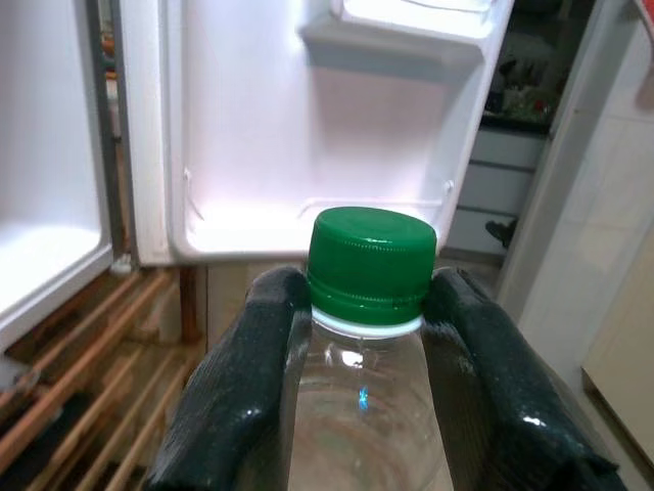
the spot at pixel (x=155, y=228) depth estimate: 16 in.
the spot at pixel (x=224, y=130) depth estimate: 17 in.
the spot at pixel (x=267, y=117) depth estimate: 17 in.
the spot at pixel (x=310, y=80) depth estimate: 17 in.
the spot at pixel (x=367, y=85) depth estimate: 18 in.
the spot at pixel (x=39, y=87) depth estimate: 16 in.
